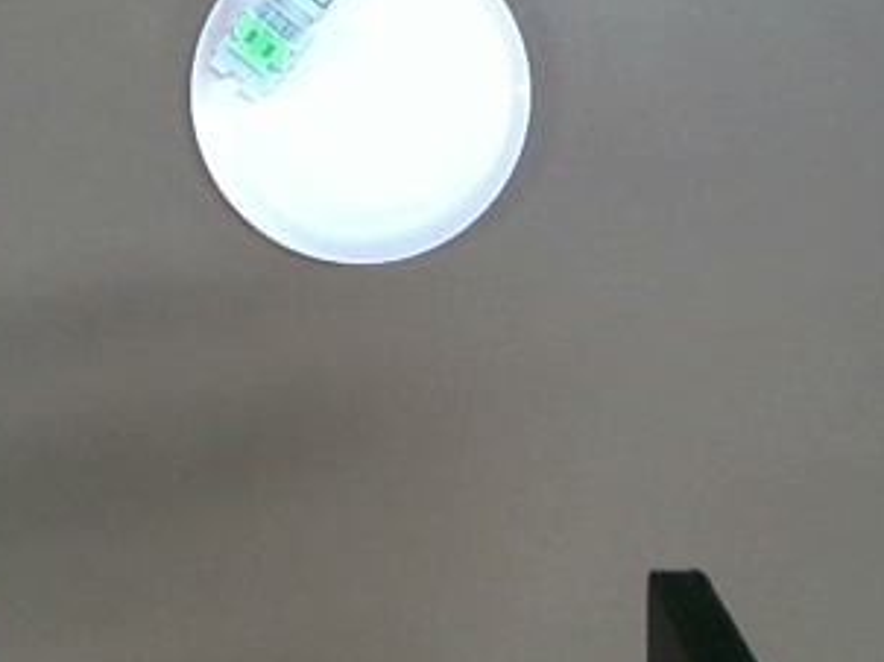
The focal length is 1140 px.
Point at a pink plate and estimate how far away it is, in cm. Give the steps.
Pixel: (399, 150)
Edges: (188, 93), (531, 93)
Span in the image = 531 − 188 = 343 px
True span ≈ 18.7 cm
Distance from the camera = focal length × true span ÷ span in the image = 1140 × 18.7 ÷ 343 = 62.2 cm
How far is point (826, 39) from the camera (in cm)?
62.5
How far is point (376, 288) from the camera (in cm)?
64.2
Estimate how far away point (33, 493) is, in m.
0.658
